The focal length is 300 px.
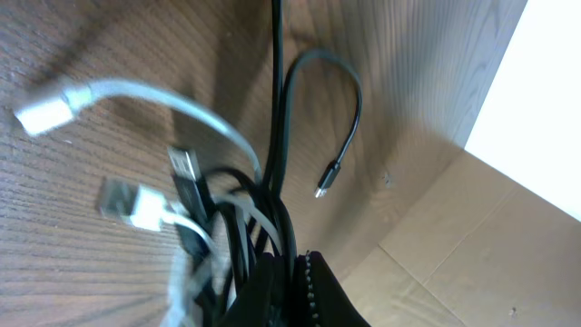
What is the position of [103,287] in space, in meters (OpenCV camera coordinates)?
(-0.116, 0.076, 0.179)

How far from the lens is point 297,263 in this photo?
91 millimetres

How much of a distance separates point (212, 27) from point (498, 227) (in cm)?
98.3

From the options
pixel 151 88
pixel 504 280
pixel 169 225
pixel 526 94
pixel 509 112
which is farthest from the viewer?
pixel 504 280

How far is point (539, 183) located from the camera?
78.1 cm

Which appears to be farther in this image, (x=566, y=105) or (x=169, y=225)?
(x=566, y=105)

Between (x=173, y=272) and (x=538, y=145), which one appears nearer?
(x=173, y=272)

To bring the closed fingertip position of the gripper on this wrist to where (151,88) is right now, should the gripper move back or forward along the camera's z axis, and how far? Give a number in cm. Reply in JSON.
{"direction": "forward", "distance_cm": 2.7}

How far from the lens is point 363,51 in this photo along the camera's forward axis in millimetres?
211

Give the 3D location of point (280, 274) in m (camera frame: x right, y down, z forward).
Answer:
(-0.003, 0.031, 0.083)

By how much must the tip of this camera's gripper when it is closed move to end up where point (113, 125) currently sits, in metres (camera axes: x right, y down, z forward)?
(-0.073, -0.049, 0.026)

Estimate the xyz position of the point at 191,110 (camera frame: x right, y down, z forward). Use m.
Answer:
(-0.049, -0.026, 0.142)

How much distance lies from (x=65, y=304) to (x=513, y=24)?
60.2 centimetres

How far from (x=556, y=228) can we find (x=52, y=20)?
108.0cm

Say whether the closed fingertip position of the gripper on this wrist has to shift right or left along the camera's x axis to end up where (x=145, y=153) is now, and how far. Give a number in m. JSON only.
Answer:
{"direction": "left", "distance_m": 0.069}

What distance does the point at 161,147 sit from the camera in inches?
5.68

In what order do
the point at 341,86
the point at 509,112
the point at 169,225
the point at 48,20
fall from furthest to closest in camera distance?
the point at 509,112, the point at 341,86, the point at 169,225, the point at 48,20

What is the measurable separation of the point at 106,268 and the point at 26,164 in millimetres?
88

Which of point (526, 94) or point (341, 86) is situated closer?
point (341, 86)

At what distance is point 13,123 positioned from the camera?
9.7cm

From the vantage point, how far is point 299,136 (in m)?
0.225

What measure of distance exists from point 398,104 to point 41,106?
0.307 m

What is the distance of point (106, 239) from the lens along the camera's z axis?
0.157m

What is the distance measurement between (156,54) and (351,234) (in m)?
0.540

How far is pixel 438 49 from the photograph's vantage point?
0.995ft

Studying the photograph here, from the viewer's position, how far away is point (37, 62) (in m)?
0.092

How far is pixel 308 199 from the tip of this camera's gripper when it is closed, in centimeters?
22.1
